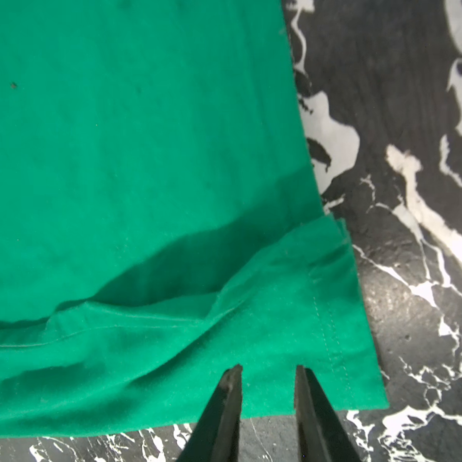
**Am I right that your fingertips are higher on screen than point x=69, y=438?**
Yes.

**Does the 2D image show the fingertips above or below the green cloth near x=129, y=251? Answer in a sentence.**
The fingertips appear below the green cloth near x=129, y=251 in the 2D image.

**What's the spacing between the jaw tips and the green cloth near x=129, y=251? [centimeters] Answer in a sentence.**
The fingertips are 9.9 centimeters from the green cloth.

